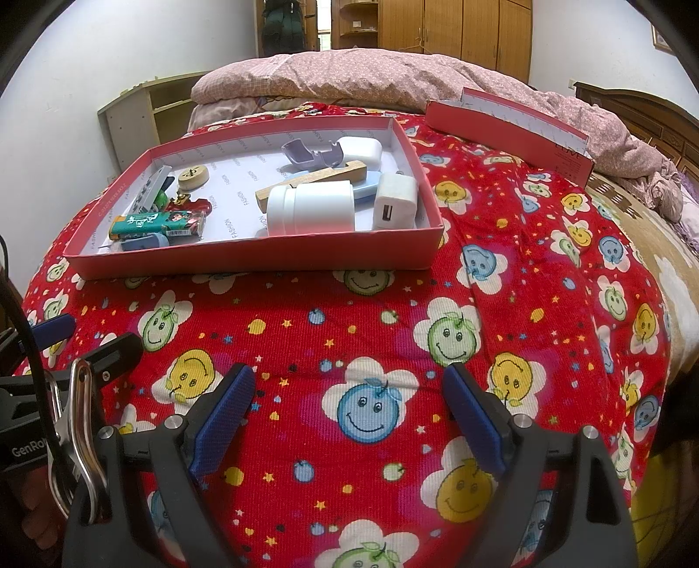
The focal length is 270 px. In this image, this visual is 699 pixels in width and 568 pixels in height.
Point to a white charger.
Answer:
[395,201]

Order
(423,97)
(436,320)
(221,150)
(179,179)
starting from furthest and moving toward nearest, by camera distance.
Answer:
(423,97)
(221,150)
(179,179)
(436,320)

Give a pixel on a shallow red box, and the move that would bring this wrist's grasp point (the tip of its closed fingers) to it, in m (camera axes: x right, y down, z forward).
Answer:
(261, 258), offset (-0.046, -0.055, 0.003)

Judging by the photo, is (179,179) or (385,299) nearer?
(385,299)

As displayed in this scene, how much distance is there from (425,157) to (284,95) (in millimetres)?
603

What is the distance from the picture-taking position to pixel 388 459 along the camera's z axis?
93 millimetres

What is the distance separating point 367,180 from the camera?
17.6 centimetres

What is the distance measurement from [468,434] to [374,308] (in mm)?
76

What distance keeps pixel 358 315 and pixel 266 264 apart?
0.184ft

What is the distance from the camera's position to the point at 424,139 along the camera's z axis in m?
0.304

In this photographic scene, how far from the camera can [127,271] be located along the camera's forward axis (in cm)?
13.4

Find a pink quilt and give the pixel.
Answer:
(371, 74)

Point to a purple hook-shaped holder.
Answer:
(313, 155)

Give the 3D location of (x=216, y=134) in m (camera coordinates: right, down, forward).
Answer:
(-0.140, -0.167, 0.220)

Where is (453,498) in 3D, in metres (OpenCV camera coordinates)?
(0.042, 0.083, 0.079)

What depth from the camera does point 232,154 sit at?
0.237 m

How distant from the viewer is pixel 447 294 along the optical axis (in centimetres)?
14.0

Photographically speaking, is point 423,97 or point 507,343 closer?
point 507,343

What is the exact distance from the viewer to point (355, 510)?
80mm

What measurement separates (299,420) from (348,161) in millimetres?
176

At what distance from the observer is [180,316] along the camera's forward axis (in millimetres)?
129

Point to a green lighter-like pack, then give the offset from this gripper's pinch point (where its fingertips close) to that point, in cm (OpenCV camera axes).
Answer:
(157, 224), offset (-13.5, -8.5, 1.9)
